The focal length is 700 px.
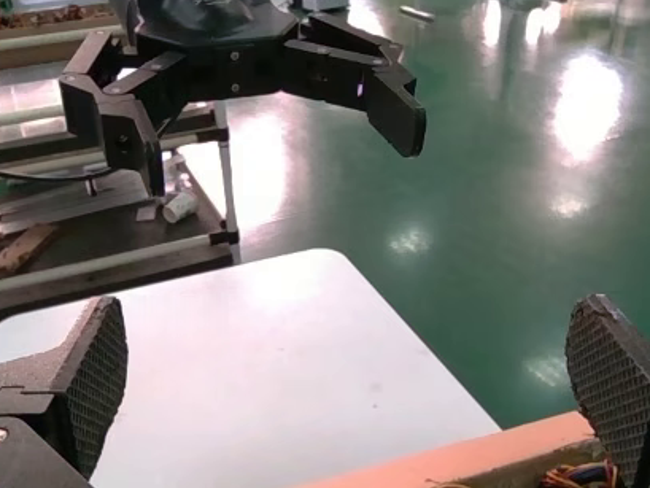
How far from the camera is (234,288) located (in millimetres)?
1045

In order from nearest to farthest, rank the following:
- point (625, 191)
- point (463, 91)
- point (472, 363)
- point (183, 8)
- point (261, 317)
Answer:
point (183, 8)
point (261, 317)
point (472, 363)
point (625, 191)
point (463, 91)

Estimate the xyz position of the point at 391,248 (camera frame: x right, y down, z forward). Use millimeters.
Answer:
(228, 18, 2408)

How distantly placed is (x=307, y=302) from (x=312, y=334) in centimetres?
7.6

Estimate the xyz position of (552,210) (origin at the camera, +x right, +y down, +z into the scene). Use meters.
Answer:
(0.836, -0.121, 2.600)

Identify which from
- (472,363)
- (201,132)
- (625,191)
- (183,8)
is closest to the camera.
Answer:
(183,8)

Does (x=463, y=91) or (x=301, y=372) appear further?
(x=463, y=91)

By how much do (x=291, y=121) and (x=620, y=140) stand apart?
1507 mm

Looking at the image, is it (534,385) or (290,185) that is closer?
(534,385)

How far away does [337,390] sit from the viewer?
2.766 ft

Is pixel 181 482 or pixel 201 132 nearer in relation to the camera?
pixel 181 482

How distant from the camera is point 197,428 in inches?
31.27

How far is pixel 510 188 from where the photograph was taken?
9.055 feet

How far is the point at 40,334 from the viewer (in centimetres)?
95.4

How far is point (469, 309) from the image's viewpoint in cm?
209.2

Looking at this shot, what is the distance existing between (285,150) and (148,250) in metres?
1.716

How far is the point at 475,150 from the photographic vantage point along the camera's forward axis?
10.107 ft

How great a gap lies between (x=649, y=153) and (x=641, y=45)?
1.514 meters

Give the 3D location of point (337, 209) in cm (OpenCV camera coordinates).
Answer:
(4.6, -13.1, 266.2)

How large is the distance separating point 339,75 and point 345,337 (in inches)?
25.70

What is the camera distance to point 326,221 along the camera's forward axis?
2585 mm

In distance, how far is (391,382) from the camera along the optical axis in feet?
2.810

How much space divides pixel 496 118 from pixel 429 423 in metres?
2.786
